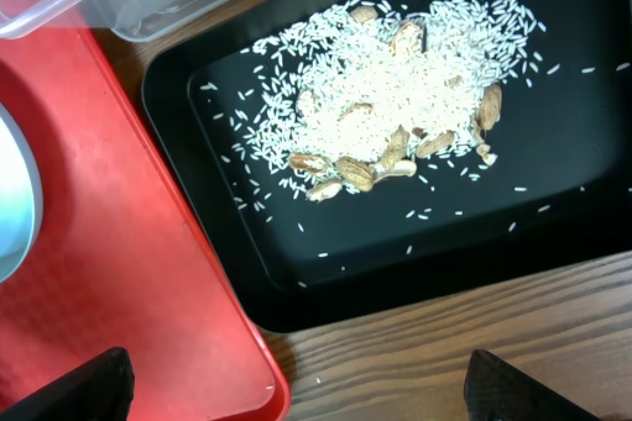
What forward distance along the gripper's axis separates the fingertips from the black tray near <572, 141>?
16.3 centimeters
